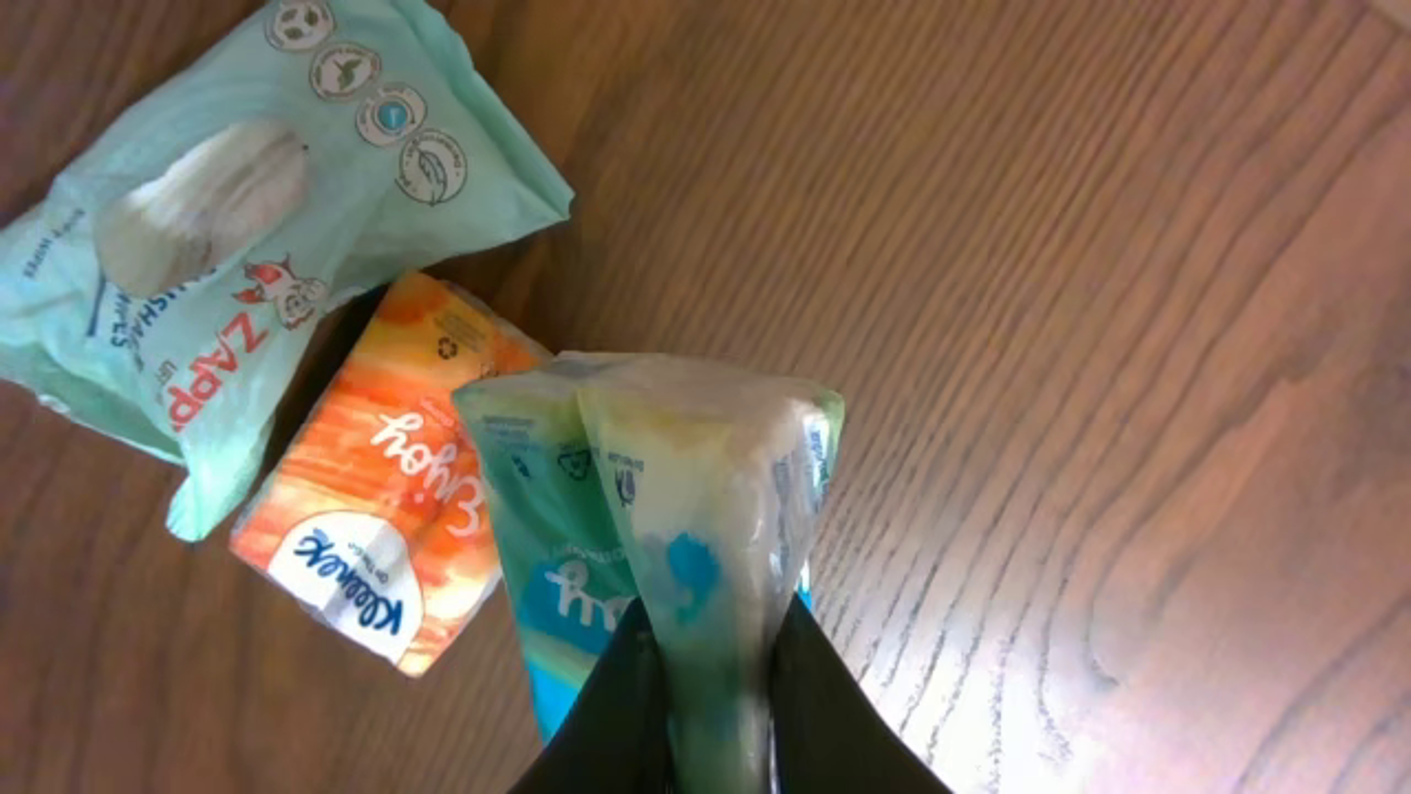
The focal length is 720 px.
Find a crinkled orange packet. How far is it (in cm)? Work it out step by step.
Pixel: (364, 521)
Endpoints: (324, 619), (512, 328)
Size in the image = √((512 − 324)² + (619 − 328)²) = 346 px
Real size ≈ 7.6 cm
Depth = focal length × real size ÷ size in the image = 720 × 7.6 ÷ 346 = 15.8 cm
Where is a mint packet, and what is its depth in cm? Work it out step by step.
Pixel: (164, 367)
Endpoints: (63, 413), (468, 55)
Size in the image = √((468 − 63)² + (413 − 55)²) = 541 px
Real size ≈ 11.5 cm
Depth = focal length × real size ÷ size in the image = 720 × 11.5 ÷ 541 = 15.3 cm
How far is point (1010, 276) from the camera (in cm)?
18.7
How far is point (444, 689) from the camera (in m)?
0.19
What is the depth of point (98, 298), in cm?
14.5
